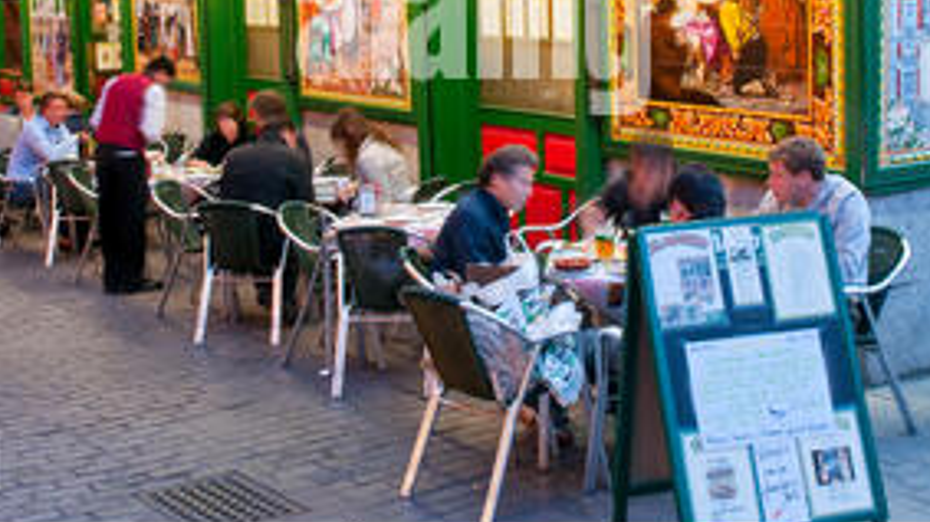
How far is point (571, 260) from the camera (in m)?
6.289
